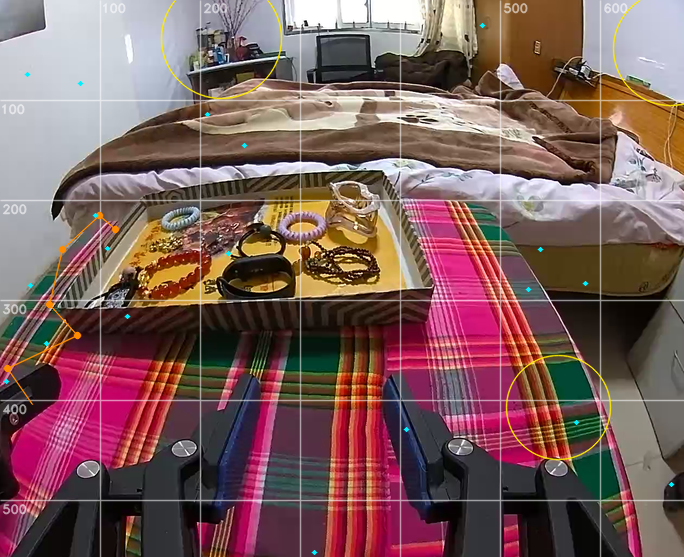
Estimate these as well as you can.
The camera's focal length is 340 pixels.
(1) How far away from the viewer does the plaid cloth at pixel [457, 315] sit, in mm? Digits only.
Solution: 260
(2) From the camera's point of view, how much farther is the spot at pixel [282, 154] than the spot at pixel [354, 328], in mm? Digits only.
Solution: 446
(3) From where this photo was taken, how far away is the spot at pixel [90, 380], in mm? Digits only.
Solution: 204
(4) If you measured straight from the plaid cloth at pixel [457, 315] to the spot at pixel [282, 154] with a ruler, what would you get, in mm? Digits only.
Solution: 576
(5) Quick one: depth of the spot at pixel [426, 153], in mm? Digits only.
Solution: 738
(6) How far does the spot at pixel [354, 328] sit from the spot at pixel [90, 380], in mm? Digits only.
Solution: 221
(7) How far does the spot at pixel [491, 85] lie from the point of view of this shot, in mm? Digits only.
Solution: 1588
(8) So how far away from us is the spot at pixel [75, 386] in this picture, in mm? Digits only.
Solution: 198
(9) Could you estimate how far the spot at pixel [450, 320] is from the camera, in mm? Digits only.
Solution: 256
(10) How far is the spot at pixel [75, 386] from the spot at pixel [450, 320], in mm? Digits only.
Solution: 313
